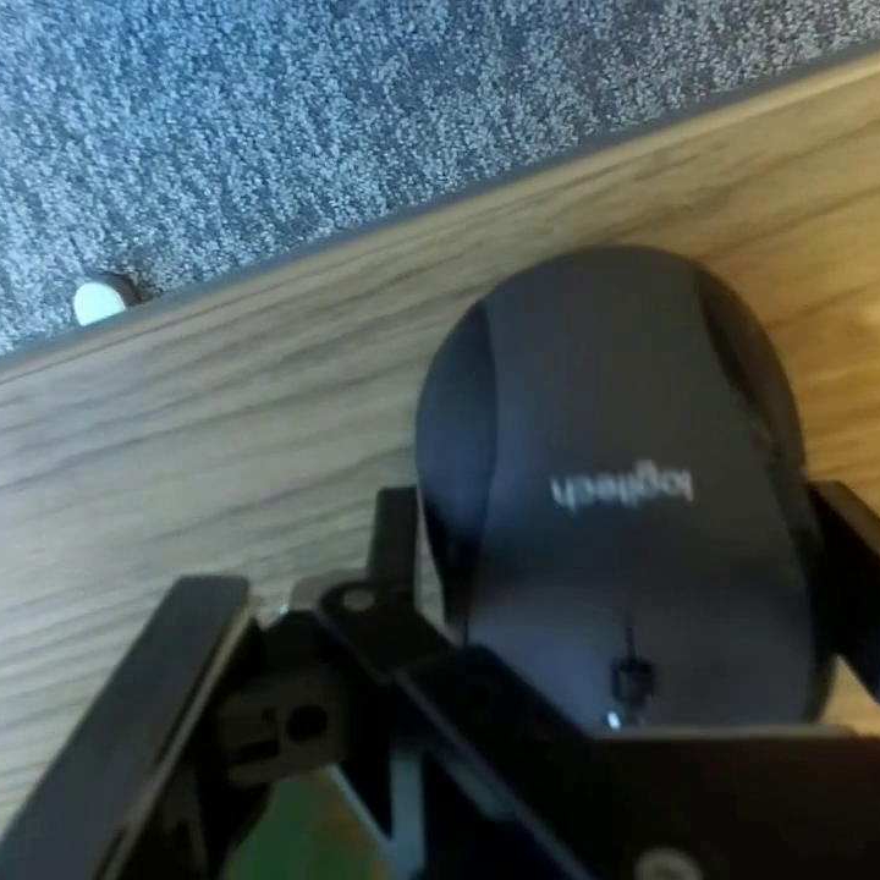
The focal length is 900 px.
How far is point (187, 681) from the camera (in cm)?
10.1
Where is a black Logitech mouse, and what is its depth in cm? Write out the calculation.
Location: (621, 521)
Opposite edges: (427, 529), (804, 467)
Size in pixels = √((804 - 427)² + (529 - 467)²) = 382 px
Physical size ≈ 6.0 cm
Distance from the camera = focal length × physical size / size in pixels = 900 × 6.0 / 382 = 14.1 cm
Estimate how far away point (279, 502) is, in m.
0.193
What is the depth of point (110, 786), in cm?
8.6
